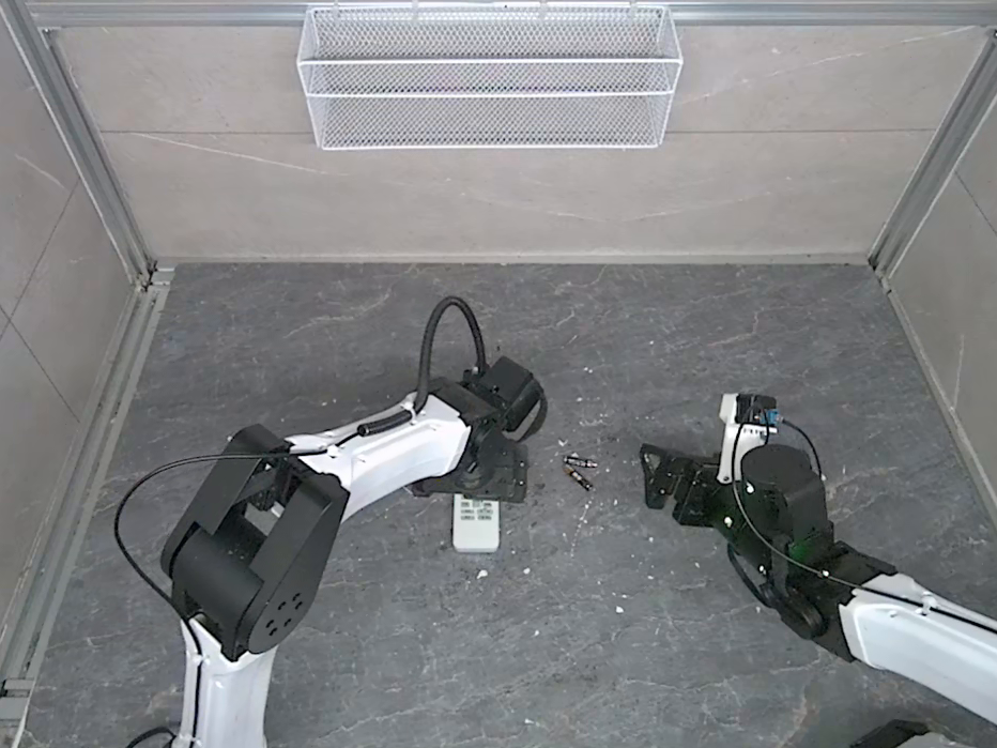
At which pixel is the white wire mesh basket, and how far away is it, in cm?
(423, 91), 89.6 cm
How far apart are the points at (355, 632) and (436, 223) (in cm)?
61.8
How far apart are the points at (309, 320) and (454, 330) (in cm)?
21.6
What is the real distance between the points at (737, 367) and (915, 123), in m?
0.415
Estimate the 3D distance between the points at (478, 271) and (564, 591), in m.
0.520
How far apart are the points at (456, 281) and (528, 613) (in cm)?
51.9
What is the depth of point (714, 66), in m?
1.010
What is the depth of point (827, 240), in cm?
125.1
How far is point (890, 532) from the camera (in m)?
0.952
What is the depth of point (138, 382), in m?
1.090
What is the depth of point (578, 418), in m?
1.049
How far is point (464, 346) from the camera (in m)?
1.130
